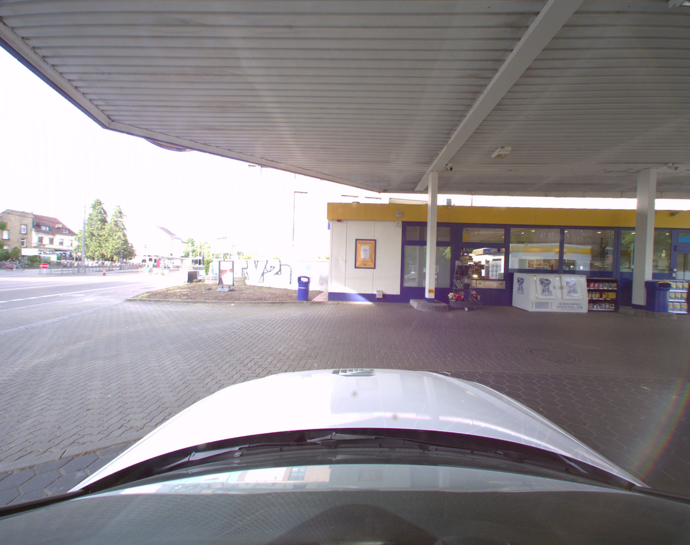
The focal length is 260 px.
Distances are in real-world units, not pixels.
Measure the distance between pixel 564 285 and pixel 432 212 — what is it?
15.7ft

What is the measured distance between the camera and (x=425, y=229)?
369 inches

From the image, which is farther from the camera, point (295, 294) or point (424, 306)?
point (295, 294)

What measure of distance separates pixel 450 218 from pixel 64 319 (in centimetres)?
1263

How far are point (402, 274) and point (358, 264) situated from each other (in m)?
1.63

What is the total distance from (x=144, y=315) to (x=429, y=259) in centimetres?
920

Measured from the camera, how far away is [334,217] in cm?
929

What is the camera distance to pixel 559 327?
6399 mm

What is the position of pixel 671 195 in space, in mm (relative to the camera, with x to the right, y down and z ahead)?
(13021, -3003, 10450)

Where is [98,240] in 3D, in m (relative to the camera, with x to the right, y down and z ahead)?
(-61.21, -7.36, 62.92)

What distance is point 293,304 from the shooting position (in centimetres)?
946

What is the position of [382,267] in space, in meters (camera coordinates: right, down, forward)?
(1.18, -0.12, 9.34)

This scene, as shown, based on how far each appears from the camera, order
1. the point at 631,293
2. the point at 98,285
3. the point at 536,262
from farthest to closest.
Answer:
the point at 98,285 → the point at 536,262 → the point at 631,293

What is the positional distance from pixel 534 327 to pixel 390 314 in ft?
11.7

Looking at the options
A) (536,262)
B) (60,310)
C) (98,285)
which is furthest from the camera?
(98,285)

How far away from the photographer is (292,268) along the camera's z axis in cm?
1564

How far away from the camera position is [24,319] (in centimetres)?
776

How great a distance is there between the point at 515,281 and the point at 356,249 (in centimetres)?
568

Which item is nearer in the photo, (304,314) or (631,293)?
(304,314)

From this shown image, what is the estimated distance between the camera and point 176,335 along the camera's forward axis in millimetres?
5739

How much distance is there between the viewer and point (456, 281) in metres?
8.29

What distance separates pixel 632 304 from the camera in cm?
849

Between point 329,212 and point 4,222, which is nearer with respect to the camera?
point 329,212
